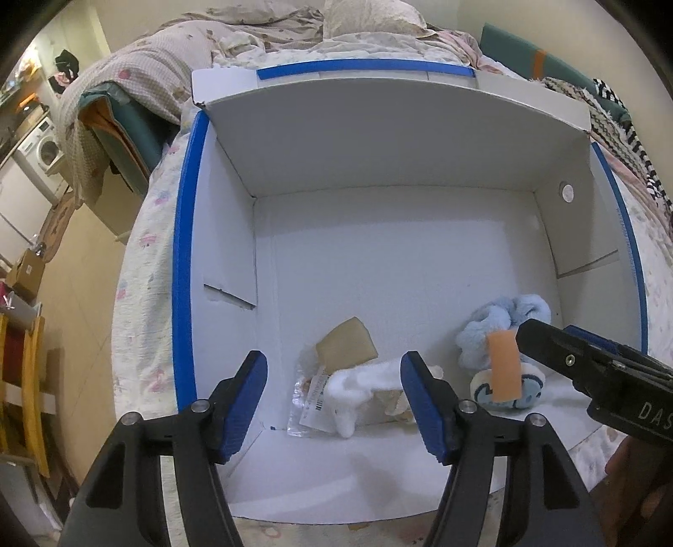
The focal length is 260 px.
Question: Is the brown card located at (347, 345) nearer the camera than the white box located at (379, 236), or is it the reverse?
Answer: brown card

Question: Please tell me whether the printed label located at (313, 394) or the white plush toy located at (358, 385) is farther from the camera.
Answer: printed label

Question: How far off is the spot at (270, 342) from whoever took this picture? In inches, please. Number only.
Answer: 8.3

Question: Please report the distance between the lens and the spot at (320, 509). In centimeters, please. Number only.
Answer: 8.6

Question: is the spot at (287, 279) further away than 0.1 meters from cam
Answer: Yep

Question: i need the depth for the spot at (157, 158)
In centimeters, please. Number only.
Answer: 35.7

